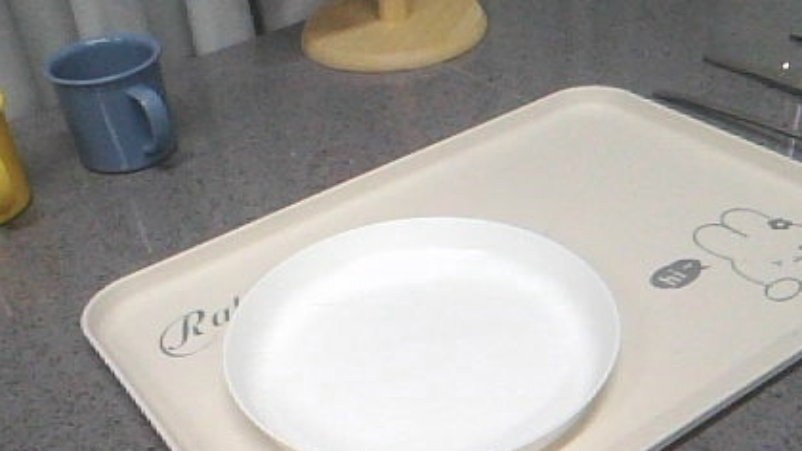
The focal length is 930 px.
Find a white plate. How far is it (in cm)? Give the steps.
Location: (415, 350)
Opposite edges: (224, 351), (615, 351)
Apparent span = 615 − 224 = 391 px
Actual span ≈ 17.9 cm
Distance from the camera = focal length × actual span ÷ apparent span = 930 × 17.9 ÷ 391 = 42.6 cm
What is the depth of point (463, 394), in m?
0.422
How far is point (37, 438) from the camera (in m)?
0.436
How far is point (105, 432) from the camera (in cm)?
43.5
